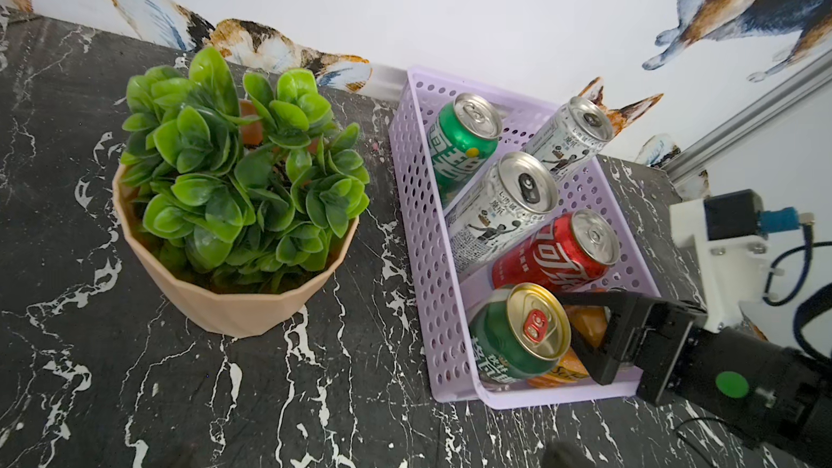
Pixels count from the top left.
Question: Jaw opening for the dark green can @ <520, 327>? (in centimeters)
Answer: Around 7.2 centimeters, I'd say.

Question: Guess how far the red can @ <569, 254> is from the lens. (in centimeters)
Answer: Its depth is about 31.9 centimeters.

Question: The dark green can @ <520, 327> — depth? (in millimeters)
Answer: 250 millimeters.

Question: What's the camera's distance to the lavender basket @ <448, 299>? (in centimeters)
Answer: The depth is 30.0 centimeters.

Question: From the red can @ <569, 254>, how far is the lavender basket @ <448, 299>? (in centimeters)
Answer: Somewhere around 11.9 centimeters.

